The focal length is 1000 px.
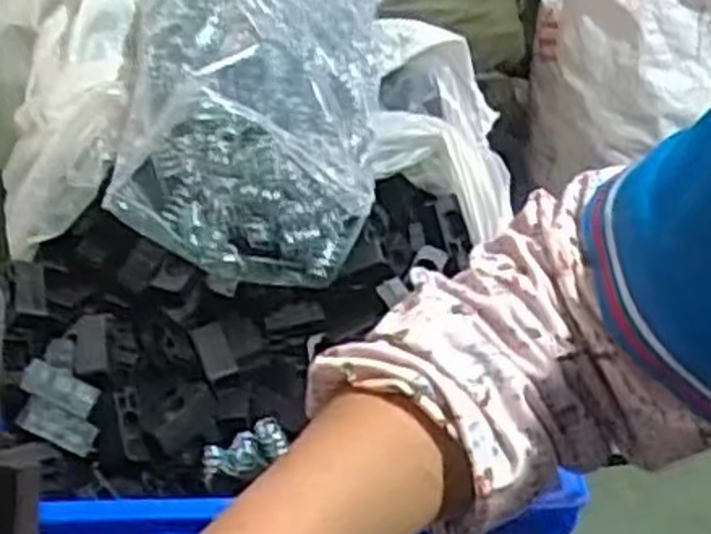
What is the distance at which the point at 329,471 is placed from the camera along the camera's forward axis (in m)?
0.317

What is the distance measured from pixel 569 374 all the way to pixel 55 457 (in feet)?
1.100

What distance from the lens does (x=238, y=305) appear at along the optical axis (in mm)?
629

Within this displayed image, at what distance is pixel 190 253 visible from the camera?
61.5cm

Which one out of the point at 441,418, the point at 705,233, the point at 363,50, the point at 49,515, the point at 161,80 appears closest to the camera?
the point at 705,233

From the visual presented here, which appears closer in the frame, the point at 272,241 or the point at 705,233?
the point at 705,233

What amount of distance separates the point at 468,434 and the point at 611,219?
0.085 m

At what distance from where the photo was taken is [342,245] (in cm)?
63.2

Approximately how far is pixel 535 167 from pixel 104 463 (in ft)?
6.867

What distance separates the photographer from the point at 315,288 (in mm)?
640

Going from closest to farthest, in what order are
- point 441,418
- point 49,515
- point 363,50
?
point 441,418, point 49,515, point 363,50

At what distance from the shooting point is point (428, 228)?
0.692 m

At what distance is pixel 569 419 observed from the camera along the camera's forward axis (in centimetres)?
35.5

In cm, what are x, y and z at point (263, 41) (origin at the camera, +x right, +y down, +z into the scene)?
(-5.8, -14.1, 62.0)

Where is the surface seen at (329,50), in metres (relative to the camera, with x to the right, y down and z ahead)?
(-0.017, -0.141, 0.651)

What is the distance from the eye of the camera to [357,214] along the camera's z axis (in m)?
0.620

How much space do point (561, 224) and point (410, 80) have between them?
16.34 inches

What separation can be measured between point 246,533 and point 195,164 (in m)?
0.348

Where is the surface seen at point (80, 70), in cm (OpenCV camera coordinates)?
(-18.6, -13.3, 66.8)

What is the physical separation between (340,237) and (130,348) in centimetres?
14.9

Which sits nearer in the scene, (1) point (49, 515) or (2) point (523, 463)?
(2) point (523, 463)

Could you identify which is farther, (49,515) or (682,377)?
(49,515)

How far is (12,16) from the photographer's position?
80.2 cm
